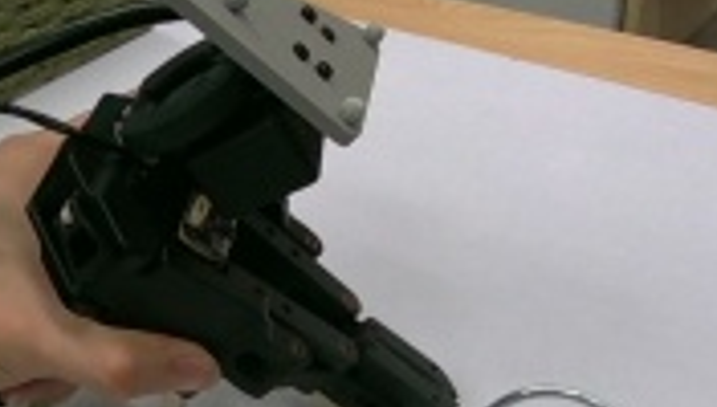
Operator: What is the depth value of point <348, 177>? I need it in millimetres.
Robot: 408 mm from the camera.
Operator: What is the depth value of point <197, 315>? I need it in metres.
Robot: Depth: 0.230 m.
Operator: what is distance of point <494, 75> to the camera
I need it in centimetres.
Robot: It's 47.8 cm away.
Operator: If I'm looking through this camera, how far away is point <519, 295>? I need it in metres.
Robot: It's about 0.335 m away.
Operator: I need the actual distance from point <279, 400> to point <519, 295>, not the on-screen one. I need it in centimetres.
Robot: Roughly 10.0 cm in a straight line.
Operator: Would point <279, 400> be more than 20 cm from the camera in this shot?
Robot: yep
